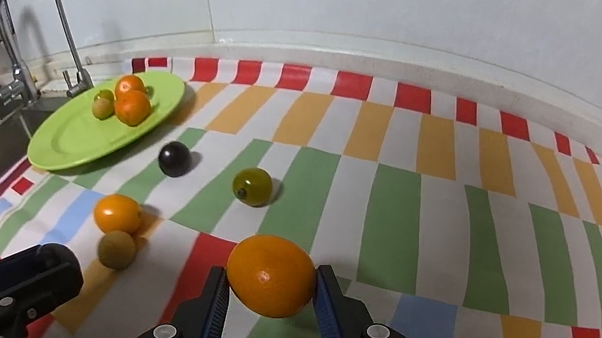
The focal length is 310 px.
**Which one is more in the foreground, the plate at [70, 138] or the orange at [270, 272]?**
the orange

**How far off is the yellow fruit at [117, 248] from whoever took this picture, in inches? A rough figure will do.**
7 inches

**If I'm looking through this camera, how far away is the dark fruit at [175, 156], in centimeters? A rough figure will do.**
24 centimeters

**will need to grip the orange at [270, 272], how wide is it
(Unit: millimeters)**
33 millimeters

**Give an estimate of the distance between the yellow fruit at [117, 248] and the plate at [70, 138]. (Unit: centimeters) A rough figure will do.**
23 centimeters

